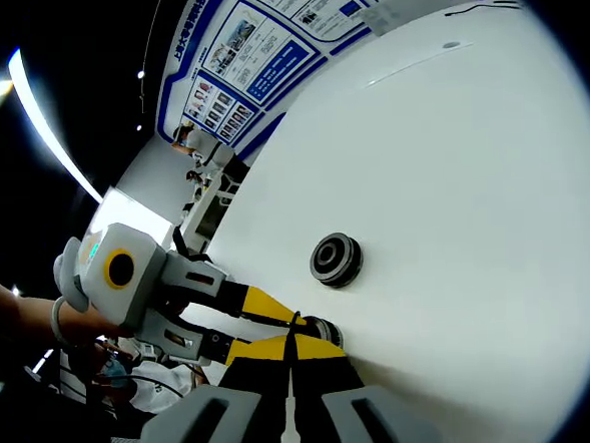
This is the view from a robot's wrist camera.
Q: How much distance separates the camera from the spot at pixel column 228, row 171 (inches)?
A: 81.1 inches.
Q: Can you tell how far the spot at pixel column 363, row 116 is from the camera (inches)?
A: 11.5 inches.
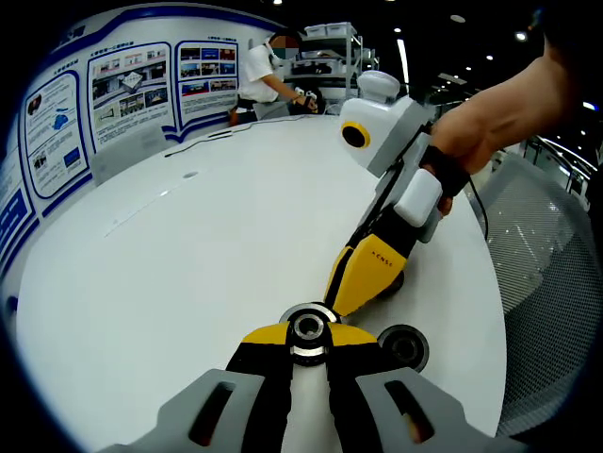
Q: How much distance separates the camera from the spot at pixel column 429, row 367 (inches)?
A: 4.0 inches.
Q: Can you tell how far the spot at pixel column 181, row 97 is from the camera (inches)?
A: 59.0 inches.
